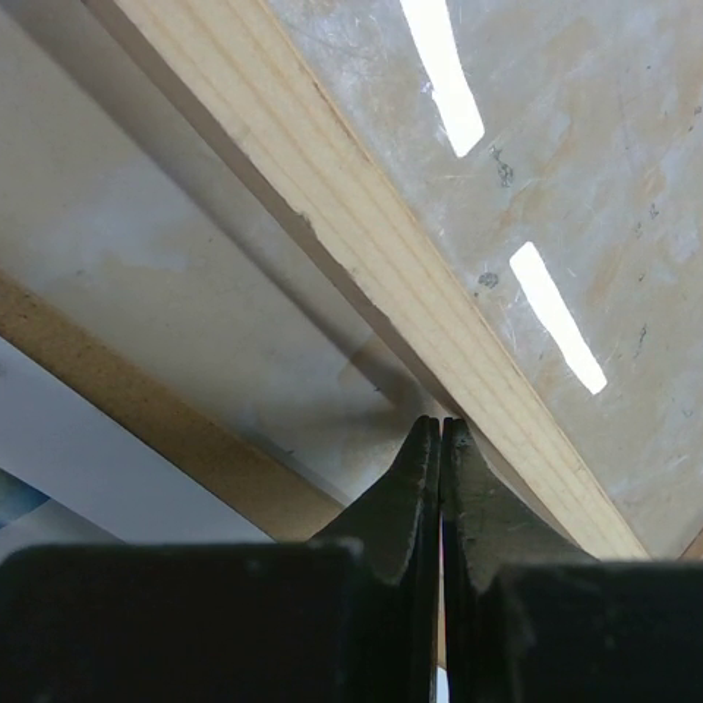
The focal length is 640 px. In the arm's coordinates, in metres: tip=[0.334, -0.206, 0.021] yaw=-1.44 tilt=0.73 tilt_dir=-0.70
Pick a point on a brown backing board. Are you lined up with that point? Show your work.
Brown backing board: at (265, 491)
Going straight down, the gripper lands at: (429, 423)
Offset right in the picture ≈ -0.042 m
Offset up in the picture ≈ -0.003 m
Picture right, in the arm's axes = (cos(yaw), sin(yaw)) = (cos(-1.44), sin(-1.44)) = (0.130, -0.991)
Picture up, in the arm's axes = (-sin(yaw), cos(yaw)) = (0.991, 0.130)
Move = offset right × picture right + offset up × picture up = -0.042 × (0.130, -0.991) + (-0.003) × (0.991, 0.130) = (-0.008, 0.041) m
Target = tip + move = (0.334, -0.206) + (-0.008, 0.041) = (0.326, -0.165) m
Distance to move = √((-0.008)² + 0.041²) = 0.042 m
Lined up (within 0.02 m)? 0.042 ≥ 0.02, so no
